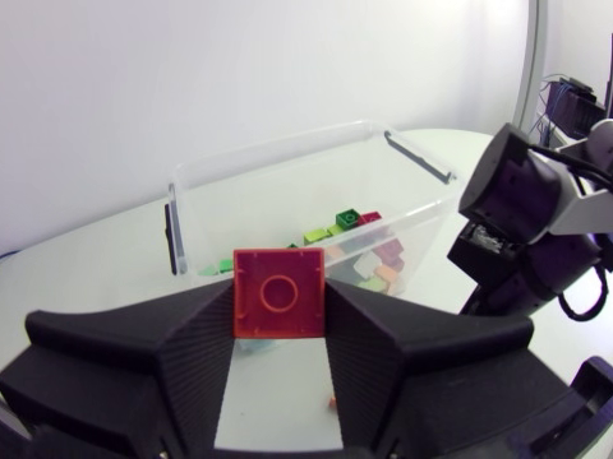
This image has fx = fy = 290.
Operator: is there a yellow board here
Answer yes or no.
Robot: no
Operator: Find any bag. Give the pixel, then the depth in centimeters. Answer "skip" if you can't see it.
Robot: skip
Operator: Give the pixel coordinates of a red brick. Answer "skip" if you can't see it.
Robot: (280, 293)
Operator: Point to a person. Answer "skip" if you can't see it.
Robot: skip
